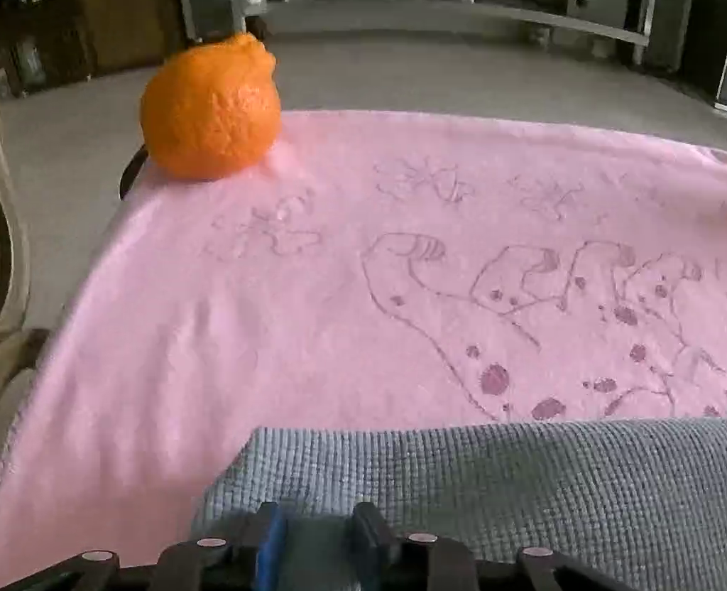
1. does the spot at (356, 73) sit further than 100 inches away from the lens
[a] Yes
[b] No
b
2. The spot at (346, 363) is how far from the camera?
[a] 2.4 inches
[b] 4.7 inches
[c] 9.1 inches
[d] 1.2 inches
c
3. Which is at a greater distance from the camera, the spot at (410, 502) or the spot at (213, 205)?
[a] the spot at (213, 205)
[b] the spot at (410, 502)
a
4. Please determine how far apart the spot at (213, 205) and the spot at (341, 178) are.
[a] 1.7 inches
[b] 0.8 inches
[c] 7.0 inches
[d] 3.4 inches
d
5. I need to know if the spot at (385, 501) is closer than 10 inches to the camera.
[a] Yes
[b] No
a
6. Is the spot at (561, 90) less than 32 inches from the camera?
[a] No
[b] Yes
a
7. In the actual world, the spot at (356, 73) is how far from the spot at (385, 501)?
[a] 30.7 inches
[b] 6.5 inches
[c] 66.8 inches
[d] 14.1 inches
c
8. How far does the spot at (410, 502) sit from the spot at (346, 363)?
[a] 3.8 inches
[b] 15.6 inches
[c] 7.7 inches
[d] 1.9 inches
a
